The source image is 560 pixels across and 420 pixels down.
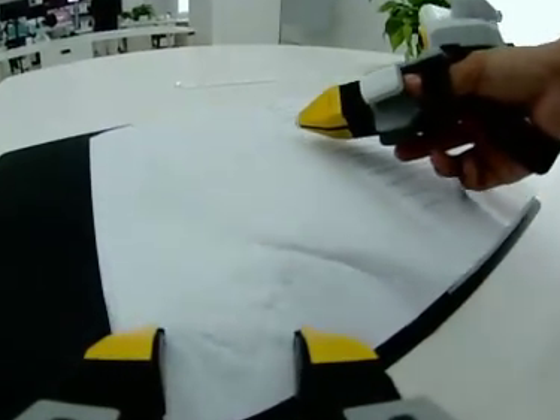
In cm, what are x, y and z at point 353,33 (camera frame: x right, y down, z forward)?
(81.6, -177.6, 281.6)

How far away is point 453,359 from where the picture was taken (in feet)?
0.399

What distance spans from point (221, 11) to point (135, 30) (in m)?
0.796

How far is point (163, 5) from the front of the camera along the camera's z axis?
18.178 ft

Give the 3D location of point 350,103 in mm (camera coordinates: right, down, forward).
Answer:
(54, -77, 221)

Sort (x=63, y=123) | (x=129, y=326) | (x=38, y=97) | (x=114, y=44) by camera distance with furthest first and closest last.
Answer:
(x=114, y=44) > (x=38, y=97) > (x=63, y=123) > (x=129, y=326)

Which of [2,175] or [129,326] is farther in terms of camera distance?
[2,175]

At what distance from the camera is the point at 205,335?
12.1cm

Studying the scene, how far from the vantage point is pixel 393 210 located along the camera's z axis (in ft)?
0.658

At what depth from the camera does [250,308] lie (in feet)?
0.442

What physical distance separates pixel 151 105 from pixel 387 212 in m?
0.323

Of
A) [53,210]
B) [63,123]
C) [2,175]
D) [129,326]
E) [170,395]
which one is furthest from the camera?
[63,123]

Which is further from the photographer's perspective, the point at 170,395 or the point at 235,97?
the point at 235,97

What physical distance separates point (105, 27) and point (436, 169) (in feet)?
15.097

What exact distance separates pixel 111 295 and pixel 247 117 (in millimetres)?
241

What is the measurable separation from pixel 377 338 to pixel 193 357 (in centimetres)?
7.7

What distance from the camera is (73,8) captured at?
3.256 metres

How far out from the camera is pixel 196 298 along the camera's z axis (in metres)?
0.136

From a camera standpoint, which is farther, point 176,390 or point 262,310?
point 262,310

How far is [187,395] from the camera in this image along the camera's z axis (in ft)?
0.322

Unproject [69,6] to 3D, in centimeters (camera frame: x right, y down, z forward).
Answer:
(-305.3, -306.4, 318.5)

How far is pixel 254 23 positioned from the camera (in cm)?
260.6

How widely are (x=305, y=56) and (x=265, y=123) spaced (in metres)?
0.689
